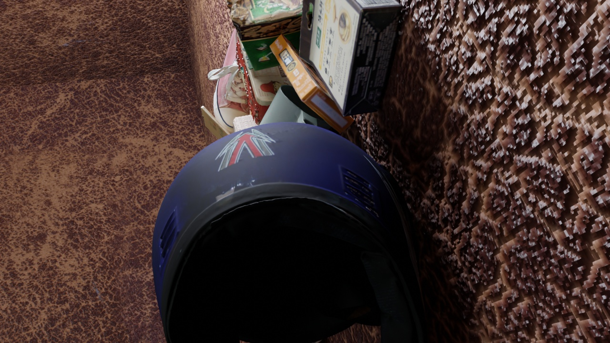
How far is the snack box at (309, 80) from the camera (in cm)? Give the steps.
Edge pixels: (272, 42), (344, 131)
Real span ≈ 14.5 cm
Span in pixels = √((344 - 272)² + (131 - 42)²) = 114 px
Focal length ≈ 440 px
Depth = focal length · real span / span in pixels = 440 · 14.5 / 114 = 56.0 cm
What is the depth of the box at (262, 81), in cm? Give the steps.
Edge pixels: (240, 39), (255, 124)
Real span ≈ 14.1 cm
Span in pixels = √((255 - 240)² + (124 - 39)²) = 86 px
Depth = focal length · real span / span in pixels = 440 · 14.1 / 86 = 72.1 cm
